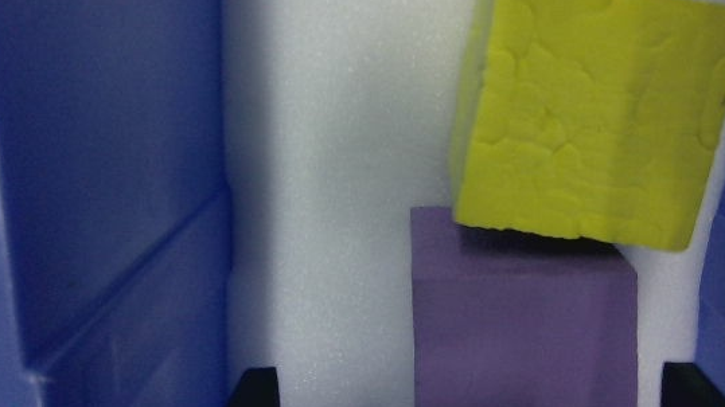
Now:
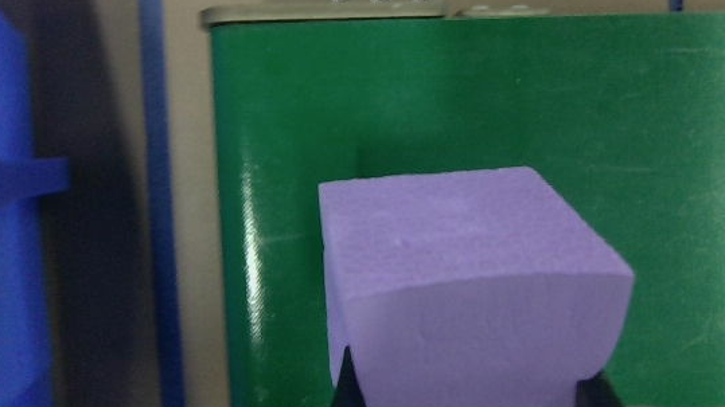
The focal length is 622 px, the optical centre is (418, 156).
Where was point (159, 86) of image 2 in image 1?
out of view
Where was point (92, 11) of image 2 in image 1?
out of view
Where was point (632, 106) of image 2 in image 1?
out of view
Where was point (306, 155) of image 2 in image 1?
out of view
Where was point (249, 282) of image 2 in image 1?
out of view
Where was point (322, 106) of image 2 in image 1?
out of view
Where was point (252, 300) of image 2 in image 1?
out of view
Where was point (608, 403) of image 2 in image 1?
on the gripper
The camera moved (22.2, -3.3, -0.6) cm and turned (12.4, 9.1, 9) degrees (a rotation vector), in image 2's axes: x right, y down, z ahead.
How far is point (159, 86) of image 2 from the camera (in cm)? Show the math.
Match in image 1: out of view, so can't triangulate
Depth by eye ≈ 26.4 cm
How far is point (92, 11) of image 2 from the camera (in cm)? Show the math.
Match in image 1: out of view, so can't triangulate
Depth by eye ≈ 25.9 cm
